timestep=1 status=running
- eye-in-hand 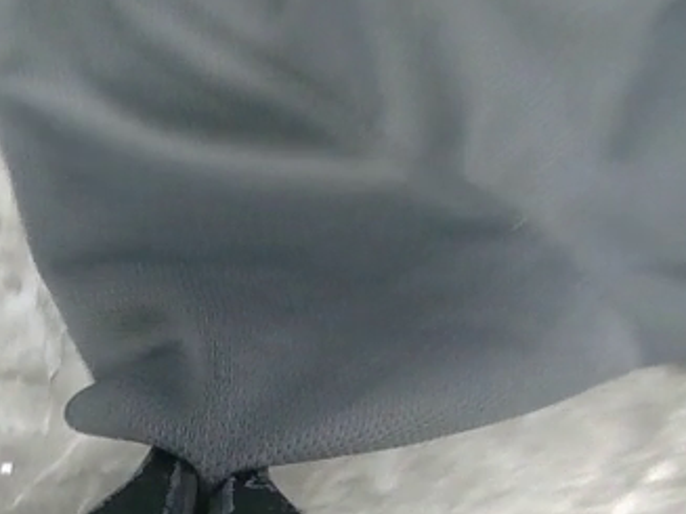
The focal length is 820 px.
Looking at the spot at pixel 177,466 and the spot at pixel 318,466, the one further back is the spot at pixel 318,466.
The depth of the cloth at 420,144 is 20 centimeters.
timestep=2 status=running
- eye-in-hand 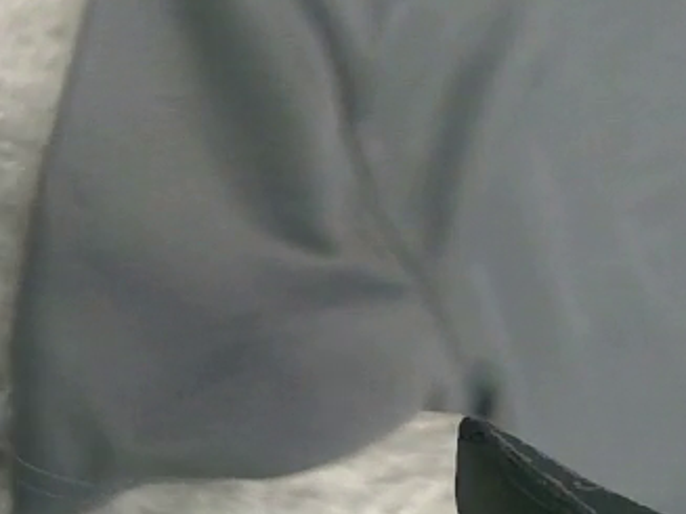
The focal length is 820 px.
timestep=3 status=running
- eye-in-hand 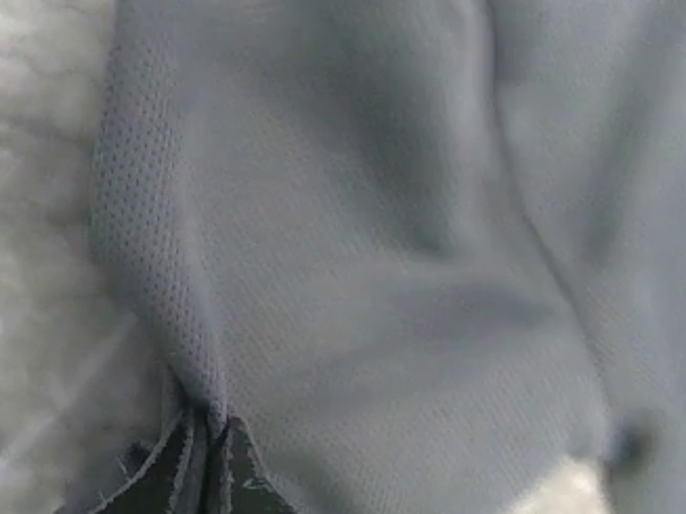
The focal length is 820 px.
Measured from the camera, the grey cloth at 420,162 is 16 centimeters away.
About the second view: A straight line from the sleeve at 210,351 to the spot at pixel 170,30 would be 8 centimeters long.
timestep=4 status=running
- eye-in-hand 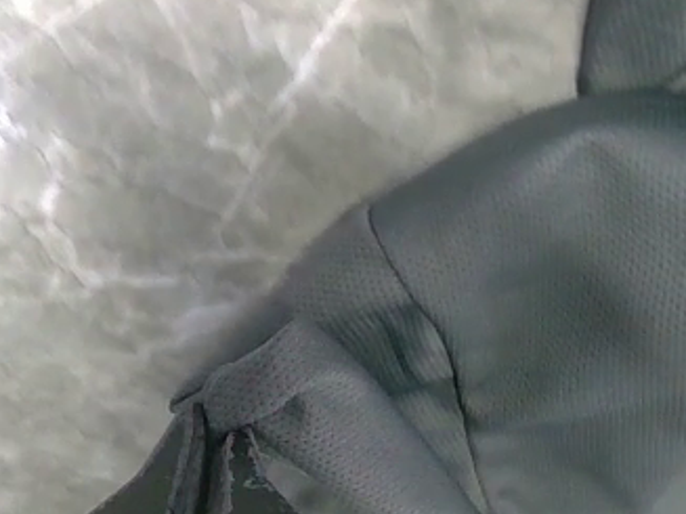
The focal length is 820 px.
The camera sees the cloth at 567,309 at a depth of 18 centimeters.
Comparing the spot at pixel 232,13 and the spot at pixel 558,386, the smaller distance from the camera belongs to the spot at pixel 232,13.
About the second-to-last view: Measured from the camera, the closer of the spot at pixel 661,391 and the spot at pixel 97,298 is the spot at pixel 97,298.
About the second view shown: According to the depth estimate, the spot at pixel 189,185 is 21 centimeters from the camera.
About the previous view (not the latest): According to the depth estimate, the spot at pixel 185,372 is 15 centimeters from the camera.
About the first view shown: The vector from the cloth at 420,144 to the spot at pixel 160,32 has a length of 7 centimeters.
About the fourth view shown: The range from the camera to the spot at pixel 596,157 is 17 centimeters.
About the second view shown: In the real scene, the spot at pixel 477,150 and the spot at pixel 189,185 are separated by 9 centimeters, point to point.
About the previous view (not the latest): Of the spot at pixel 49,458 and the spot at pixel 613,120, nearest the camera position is the spot at pixel 49,458.
